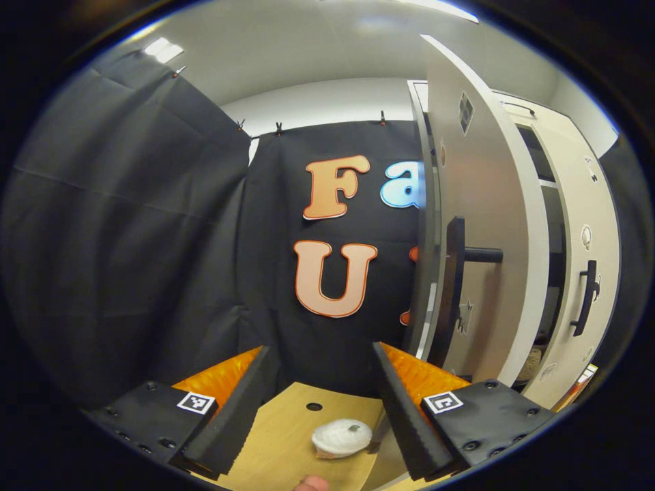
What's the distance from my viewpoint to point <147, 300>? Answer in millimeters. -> 475 mm.
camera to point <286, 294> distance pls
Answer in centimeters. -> 85.9 cm.
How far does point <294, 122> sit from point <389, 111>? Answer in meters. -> 0.503 m.
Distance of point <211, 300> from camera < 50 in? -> Yes.
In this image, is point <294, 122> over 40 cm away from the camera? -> Yes.
